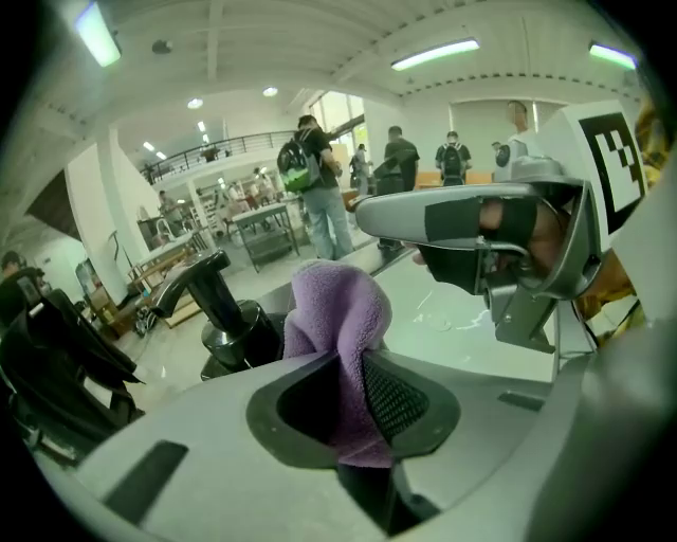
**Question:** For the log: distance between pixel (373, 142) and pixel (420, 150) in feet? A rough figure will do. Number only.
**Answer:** 5

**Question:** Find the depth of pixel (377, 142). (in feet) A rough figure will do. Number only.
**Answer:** 12

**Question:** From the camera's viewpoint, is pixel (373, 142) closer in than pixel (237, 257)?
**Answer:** no

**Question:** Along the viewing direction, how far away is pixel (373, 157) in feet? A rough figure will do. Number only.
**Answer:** 13

